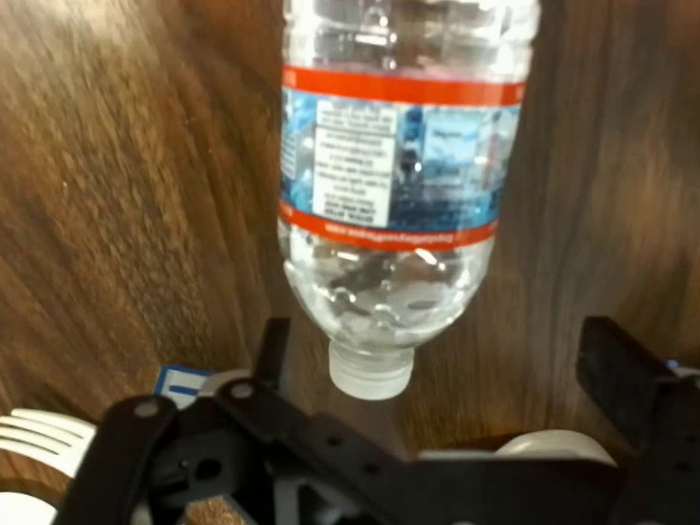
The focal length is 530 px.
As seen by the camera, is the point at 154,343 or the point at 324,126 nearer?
the point at 324,126

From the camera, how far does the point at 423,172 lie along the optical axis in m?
0.123

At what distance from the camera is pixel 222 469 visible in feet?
0.377

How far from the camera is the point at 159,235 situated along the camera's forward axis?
181 millimetres

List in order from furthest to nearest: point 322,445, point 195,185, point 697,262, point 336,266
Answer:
point 697,262
point 195,185
point 336,266
point 322,445

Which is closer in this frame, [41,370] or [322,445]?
[322,445]

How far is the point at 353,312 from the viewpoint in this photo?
142mm

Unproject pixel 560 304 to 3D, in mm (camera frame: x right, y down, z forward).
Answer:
(88, 18, 226)

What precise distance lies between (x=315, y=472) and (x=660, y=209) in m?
0.189

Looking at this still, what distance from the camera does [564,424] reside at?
0.844 ft

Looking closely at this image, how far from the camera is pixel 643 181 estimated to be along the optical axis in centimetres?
20.8

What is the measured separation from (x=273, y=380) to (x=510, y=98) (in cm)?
8.5

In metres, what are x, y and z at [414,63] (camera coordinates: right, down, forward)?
(0.013, -0.042, 0.113)

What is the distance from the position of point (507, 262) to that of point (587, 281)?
3.9 centimetres

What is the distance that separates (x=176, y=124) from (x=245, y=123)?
0.070 feet

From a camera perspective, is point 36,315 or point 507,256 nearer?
point 36,315

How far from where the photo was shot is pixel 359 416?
0.233 meters

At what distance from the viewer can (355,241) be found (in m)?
0.131

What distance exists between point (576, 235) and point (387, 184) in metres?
0.120

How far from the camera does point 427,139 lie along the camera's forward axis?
0.119 metres

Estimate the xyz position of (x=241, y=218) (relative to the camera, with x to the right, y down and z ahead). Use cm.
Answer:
(-3.8, -1.5, 18.4)

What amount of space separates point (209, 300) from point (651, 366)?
0.140m

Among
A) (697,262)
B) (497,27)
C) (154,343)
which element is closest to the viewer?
(497,27)
